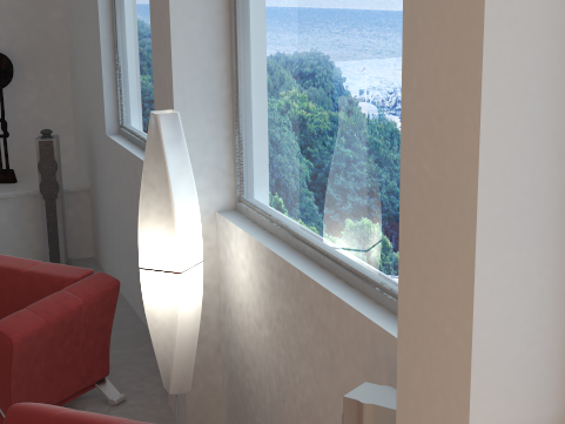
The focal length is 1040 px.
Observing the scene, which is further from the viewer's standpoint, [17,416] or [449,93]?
[17,416]

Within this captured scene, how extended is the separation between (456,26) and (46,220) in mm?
6327

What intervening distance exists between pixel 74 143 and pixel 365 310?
6023 millimetres

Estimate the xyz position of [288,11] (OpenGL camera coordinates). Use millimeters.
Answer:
(21, 849, -4479)

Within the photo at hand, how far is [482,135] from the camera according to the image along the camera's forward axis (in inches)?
99.3

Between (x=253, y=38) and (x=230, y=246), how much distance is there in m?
1.01

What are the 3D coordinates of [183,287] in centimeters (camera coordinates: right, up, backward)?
(-46, -35, -482)

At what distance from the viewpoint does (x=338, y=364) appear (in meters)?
3.99

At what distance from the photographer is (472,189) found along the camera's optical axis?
2573mm

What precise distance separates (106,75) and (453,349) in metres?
5.52

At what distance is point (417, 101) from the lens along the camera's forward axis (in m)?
2.79

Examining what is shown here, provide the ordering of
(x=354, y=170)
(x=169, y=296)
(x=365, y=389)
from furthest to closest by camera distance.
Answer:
(x=169, y=296), (x=354, y=170), (x=365, y=389)

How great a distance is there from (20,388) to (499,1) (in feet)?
12.0

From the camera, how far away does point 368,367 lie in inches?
147

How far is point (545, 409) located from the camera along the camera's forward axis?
2768 mm

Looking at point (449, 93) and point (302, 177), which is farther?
point (302, 177)

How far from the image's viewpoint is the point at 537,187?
261 cm

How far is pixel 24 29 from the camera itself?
8.94 m

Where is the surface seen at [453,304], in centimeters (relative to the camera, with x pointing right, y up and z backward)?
(44, -24, -271)

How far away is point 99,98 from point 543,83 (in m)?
5.82

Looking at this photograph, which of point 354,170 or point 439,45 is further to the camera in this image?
point 354,170

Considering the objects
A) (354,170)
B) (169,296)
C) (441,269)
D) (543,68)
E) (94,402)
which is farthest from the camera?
(94,402)

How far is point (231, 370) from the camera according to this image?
5.34 m
